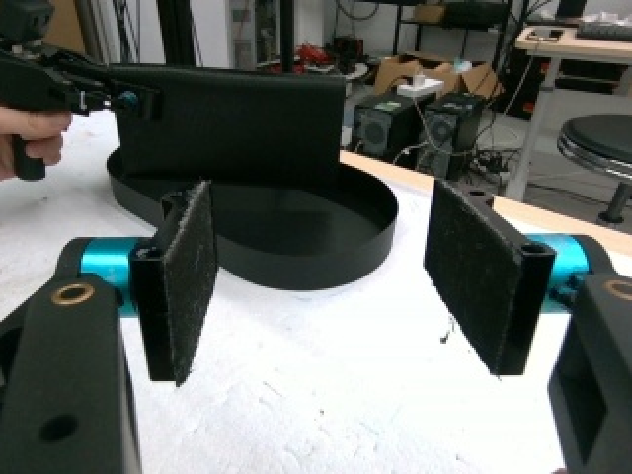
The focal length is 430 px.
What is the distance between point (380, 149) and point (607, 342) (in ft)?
5.33

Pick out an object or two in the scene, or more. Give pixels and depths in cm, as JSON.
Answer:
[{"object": "wallet", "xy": [230, 119], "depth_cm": 34.0}]

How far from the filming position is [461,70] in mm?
2371

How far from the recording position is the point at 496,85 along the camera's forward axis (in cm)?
247.0

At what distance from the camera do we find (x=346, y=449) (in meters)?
0.20

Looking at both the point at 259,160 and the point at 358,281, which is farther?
the point at 259,160

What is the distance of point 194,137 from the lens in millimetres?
349

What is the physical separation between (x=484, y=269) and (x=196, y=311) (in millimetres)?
61

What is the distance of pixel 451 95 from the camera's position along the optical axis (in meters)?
1.82

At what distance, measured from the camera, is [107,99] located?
31.7cm

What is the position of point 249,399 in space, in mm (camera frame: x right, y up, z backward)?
(-35, -85, -223)

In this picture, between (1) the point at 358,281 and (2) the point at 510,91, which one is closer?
(1) the point at 358,281

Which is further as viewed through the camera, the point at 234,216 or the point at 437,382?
the point at 234,216

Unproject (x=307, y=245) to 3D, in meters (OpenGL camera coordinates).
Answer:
(-0.008, -0.007, -0.343)

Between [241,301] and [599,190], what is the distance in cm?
200.2

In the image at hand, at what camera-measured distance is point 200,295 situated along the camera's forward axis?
9.5cm

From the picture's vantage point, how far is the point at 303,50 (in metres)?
3.20

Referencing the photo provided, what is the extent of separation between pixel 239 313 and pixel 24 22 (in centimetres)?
25.6
